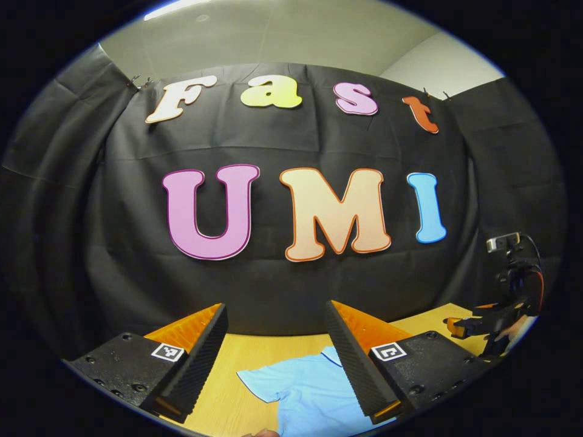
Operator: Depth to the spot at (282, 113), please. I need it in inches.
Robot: 23.9
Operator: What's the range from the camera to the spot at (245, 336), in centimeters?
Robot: 51.4
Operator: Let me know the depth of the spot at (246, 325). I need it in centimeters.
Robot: 51.4
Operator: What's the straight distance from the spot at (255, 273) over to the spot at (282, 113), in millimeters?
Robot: 616
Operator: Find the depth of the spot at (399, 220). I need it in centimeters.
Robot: 56.7
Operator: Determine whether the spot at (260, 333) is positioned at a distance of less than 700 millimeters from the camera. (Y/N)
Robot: Y
